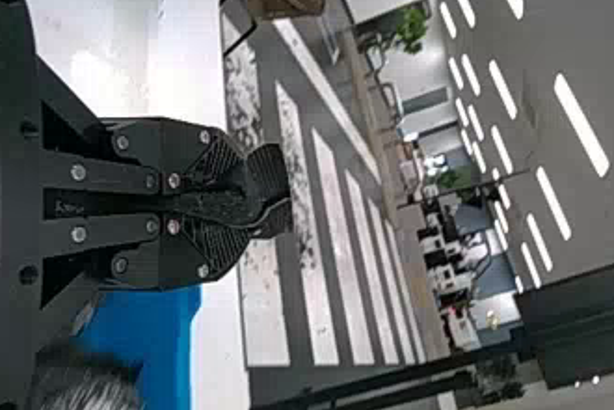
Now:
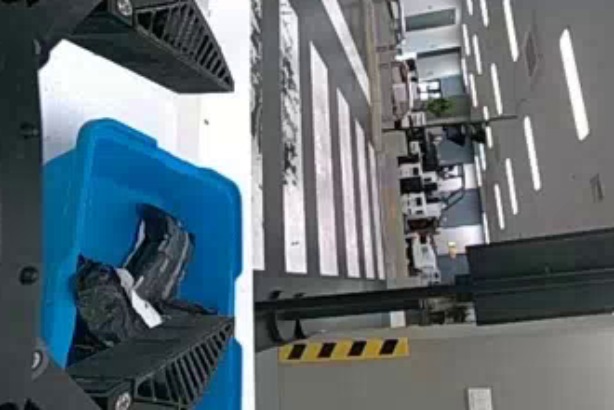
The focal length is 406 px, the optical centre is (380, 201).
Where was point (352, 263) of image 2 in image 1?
[388, 348]
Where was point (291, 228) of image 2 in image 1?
[315, 315]
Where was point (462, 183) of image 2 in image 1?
[487, 249]
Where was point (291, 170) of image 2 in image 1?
[307, 252]
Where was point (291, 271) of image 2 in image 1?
[321, 363]
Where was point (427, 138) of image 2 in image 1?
[442, 210]
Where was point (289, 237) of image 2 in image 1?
[314, 325]
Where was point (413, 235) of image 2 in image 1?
[448, 311]
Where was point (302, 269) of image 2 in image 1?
[333, 360]
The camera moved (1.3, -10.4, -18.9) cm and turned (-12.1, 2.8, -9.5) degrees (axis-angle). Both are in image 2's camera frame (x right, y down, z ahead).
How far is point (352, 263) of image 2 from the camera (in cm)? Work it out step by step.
Same point in image 1: (388, 348)
Lens distortion: small
With the camera's turn undone = (388, 348) rotated by (12.1, -2.8, 9.5) degrees = (352, 255)
Shift in y = 255 − 263 = -8 px, too small to triangulate
Depth ≈ 455.4 cm
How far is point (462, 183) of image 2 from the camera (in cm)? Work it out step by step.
Same point in image 1: (487, 249)
Lens distortion: small
With the camera's turn undone = (487, 249) rotated by (12.1, -2.8, 9.5) degrees = (463, 178)
Shift in y = 178 − 183 = -5 px, too small to triangulate
Depth ≈ 832.4 cm
